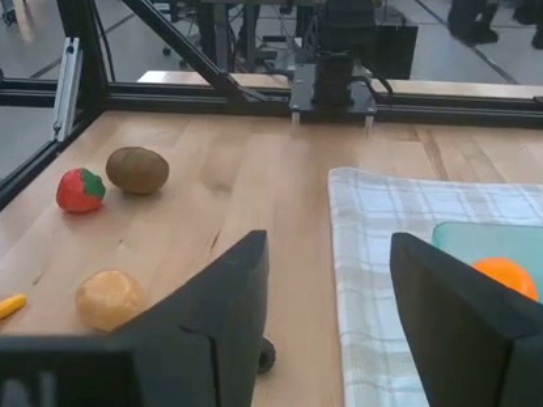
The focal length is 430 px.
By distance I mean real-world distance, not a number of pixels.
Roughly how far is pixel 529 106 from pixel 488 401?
27.30 inches

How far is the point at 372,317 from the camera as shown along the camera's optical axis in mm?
323

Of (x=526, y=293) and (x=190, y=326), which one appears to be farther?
(x=526, y=293)

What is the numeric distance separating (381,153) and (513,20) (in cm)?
30.4

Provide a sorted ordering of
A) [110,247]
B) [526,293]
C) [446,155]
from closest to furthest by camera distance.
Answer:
1. [526,293]
2. [110,247]
3. [446,155]

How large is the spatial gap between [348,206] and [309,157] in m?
0.121

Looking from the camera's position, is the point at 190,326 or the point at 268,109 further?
the point at 268,109

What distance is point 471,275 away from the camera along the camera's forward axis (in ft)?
0.265

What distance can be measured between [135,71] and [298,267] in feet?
9.245

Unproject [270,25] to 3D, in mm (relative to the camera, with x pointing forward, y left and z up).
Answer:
(3035, 7, 1296)

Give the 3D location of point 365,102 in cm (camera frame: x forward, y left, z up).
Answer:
(61.3, -13.9, 14.8)

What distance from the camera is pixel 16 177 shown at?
49.3 centimetres

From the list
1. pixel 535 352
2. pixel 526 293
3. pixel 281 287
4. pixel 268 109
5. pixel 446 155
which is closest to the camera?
pixel 535 352

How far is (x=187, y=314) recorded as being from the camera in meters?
0.066

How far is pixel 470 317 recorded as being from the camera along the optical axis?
0.225 ft

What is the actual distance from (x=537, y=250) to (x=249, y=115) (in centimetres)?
43.1

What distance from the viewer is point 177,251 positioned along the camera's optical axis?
39.2 centimetres

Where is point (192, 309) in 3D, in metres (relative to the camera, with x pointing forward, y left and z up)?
(0.068, 0.012, -0.017)

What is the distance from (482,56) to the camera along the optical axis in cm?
348.1

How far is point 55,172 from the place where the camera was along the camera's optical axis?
0.503 metres

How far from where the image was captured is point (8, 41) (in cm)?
332.2

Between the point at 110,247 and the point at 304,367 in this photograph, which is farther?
the point at 110,247

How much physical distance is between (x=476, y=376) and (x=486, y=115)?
2.046 feet
